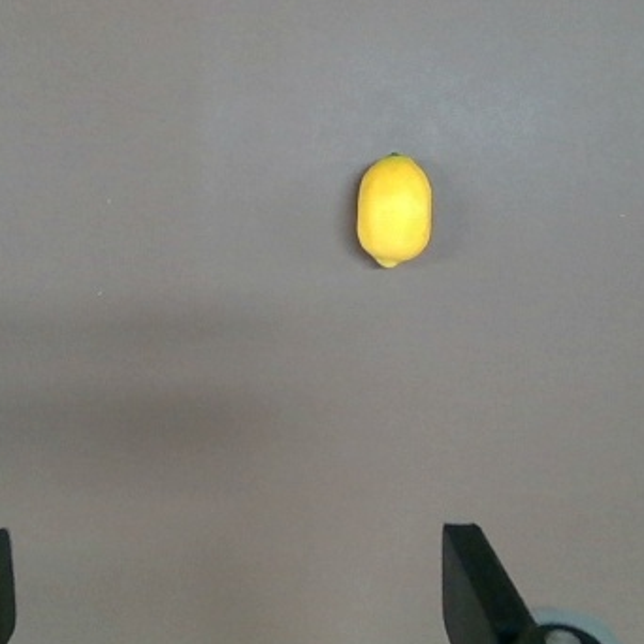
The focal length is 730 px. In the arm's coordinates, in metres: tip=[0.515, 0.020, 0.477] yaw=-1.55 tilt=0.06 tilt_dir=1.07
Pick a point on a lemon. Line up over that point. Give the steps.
Lemon: at (394, 187)
Where the gripper would land: (286, 294)
Error right in the picture: about 0.088 m
Error up in the picture: about 0.091 m
Picture right, in the arm's axes = (cos(yaw), sin(yaw)) = (cos(-1.55), sin(-1.55)) = (0.021, -1.000)
Picture up, in the arm's axes = (-sin(yaw), cos(yaw)) = (1.000, 0.021)
Move = error right * picture right + error up * picture up = 0.088 * (0.021, -1.000) + 0.091 * (1.000, 0.021) = (0.093, -0.086) m
New position = tip + move = (0.515, 0.020) + (0.093, -0.086) = (0.608, -0.066) m
Length of the move = sqrt(0.093^2 + (-0.086)^2) = 0.127 m
Lined up to begin with (within 0.02 m)? 0.127 >= 0.02, so no
